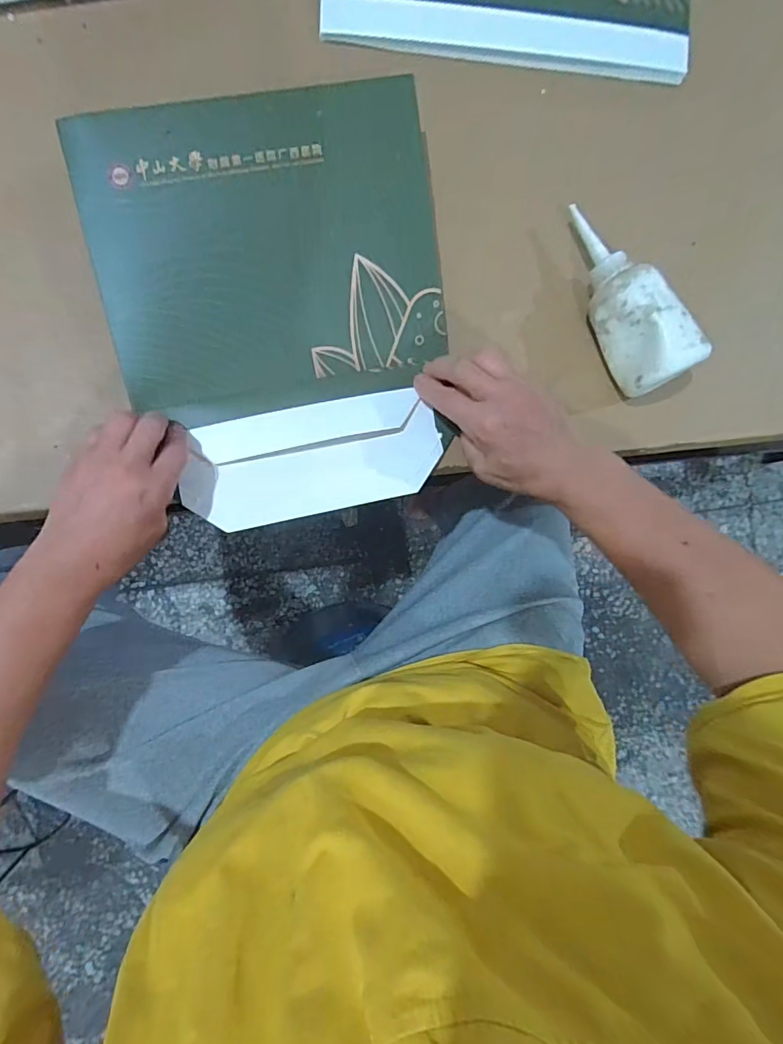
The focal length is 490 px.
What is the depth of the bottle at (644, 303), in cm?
40.6
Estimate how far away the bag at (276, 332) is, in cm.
38.9
